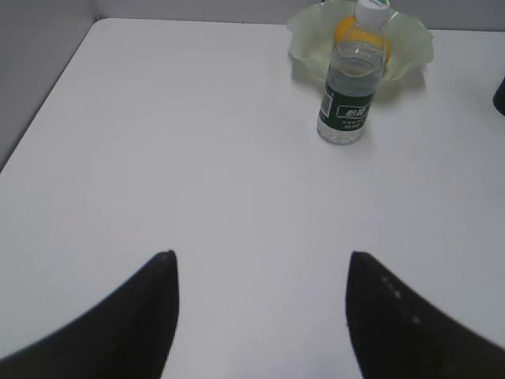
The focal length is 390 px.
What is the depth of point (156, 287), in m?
0.097
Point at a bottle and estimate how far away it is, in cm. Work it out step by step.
Location: (358, 58)
Edges: (331, 63), (380, 77)
Apparent span = √((380 - 331)² + (77 - 63)²) = 51 px
True span ≈ 5.6 cm
Distance from the camera = focal length × true span / apparent span = 390 × 5.6 / 51 = 42.8 cm
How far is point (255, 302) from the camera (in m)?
0.355
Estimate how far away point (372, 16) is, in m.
0.384
